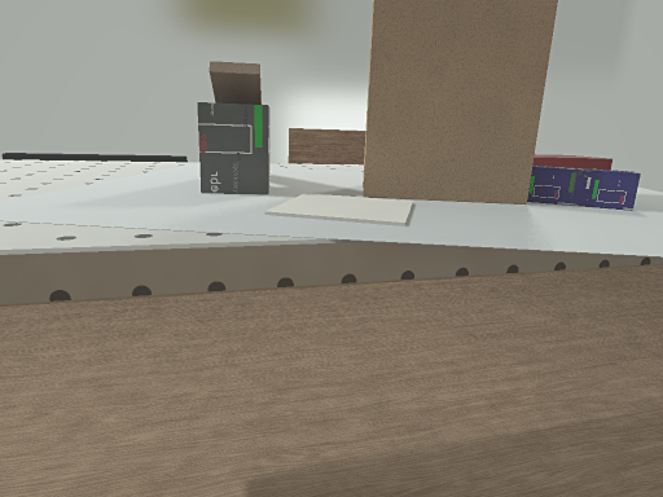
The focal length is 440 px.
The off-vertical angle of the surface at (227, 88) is 55 deg.
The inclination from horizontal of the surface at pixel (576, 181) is 90 deg.
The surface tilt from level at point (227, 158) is 90 deg.
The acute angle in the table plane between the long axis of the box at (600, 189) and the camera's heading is 70 deg.
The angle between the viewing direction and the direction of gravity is 75 deg.
